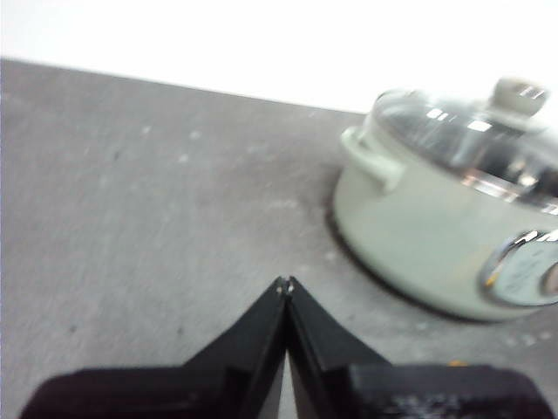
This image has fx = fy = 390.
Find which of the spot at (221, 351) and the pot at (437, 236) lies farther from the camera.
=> The pot at (437, 236).
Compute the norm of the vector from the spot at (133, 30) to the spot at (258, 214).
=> Roughly 16.5 in.
